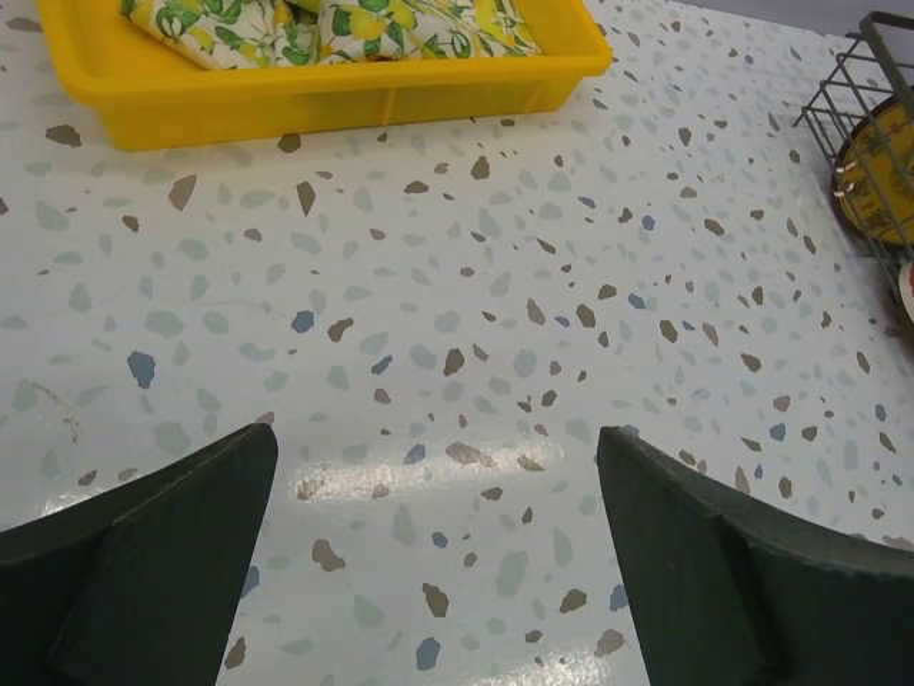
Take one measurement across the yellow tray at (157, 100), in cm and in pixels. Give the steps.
Actual size ≈ 35.1 cm
Opposite edges: (59, 75), (597, 75)
Size in pixels = 597 − 59 = 538 px
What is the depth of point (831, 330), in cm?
48.4
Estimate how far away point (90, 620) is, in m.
0.07
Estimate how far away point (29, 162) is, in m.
0.32
